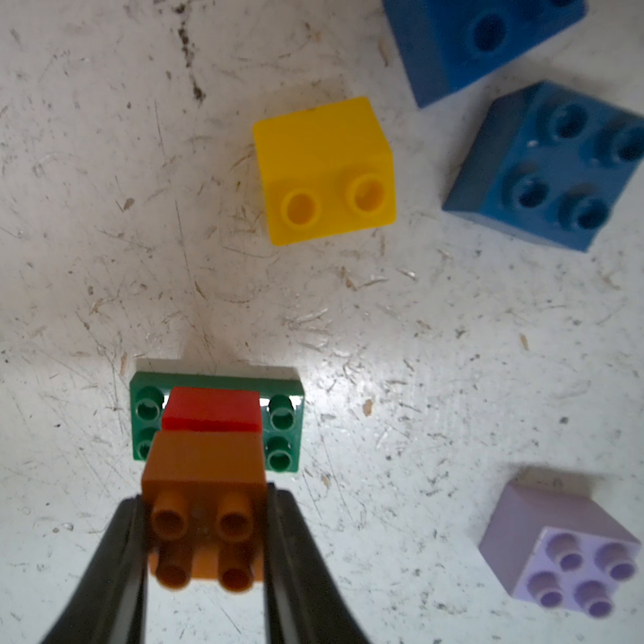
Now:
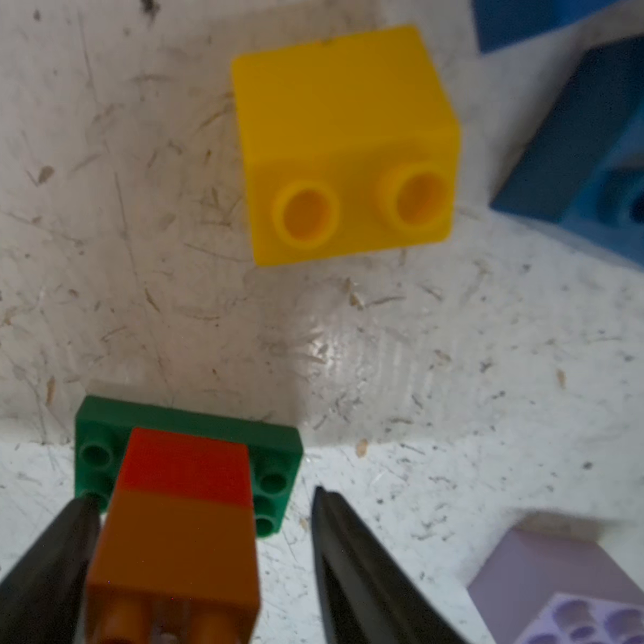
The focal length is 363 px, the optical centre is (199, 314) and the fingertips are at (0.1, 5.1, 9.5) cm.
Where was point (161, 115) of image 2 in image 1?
[207, 161]
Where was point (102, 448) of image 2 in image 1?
[151, 405]
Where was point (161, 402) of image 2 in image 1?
[205, 371]
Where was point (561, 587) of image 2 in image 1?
[549, 523]
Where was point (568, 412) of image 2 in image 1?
[536, 371]
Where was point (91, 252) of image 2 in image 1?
[157, 255]
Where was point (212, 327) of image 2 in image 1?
[244, 308]
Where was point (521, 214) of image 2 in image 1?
[461, 210]
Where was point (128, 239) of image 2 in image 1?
[183, 245]
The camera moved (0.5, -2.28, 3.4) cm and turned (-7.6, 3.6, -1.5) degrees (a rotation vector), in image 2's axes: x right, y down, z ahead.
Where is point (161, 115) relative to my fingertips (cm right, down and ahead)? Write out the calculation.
In image 1: (207, 161)
Lens distortion: small
Without the rotation = (207, 161) rotated by (7.6, -3.6, 1.5) degrees = (189, 100)
Disparity in x = 189 − 161 = 28 px
Pixels from centre = 189 − 199 = -10 px
Depth = (focal length × move right − pixels from centre × move ahead) / disparity = (363 × 0.5 − (-10) × 3.4) / 28 = (181.5 − (-34)) / 28 = 215.5 / 28 = 7.7 cm
Right of the camera ≈ -0.8 cm
Down from the camera ≈ -3.9 cm
From the fingertips = (right, down, depth) − fingertips = (-0.8, -3.9, 7.7) − (0.1, 5.1, 9.5) = (-0.9, -9.0, -1.8) cm
Is that point where the fingertips would close? no
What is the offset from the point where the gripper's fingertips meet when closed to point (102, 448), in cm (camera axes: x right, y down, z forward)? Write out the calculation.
In image 1: (151, 405)
Lens distortion: small
Without the rotation = (151, 405) rotated by (7.6, -3.6, 1.5) degrees = (127, 354)
Disparity in y = 354 − 448 = -94 px
Pixels from centre = 354 − 314 = 40 px
Depth = (focal length × move down − pixels from centre × move ahead) / disparity = (363 × (-2.28) − 40 × 3.4) / (-94) = (-827.64 − 136) / (-94) = -963.64 / (-94) = 10.3 cm
Right of the camera ≈ -2.8 cm
Down from the camera ≈ 3.6 cm
From the fingertips = (right, down, depth) − fingertips = (-2.8, 3.6, 10.3) − (0.1, 5.1, 9.5) = (-2.9, -1.5, 0.8) cm
Is that point where the fingertips would close? maybe
